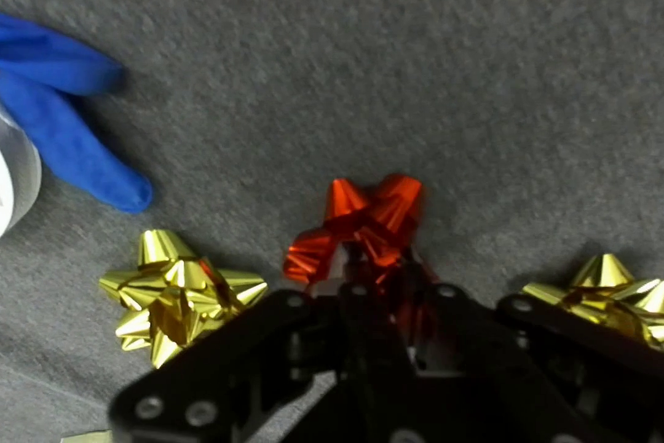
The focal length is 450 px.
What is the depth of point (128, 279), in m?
0.184
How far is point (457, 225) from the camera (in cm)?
17.8
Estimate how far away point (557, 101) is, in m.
0.148
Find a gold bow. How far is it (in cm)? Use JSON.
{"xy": [182, 291], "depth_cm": 17.9}
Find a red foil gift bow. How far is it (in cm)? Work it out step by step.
Position in the image: (372, 224)
Opposite edges: (326, 211), (399, 260)
Size in pixels = √((399 − 326)² + (260 − 211)²) = 88 px
Physical size ≈ 3.2 cm
Distance from the camera = focal length × physical size ÷ size in pixels = 450 × 3.2 ÷ 88 = 16.4 cm
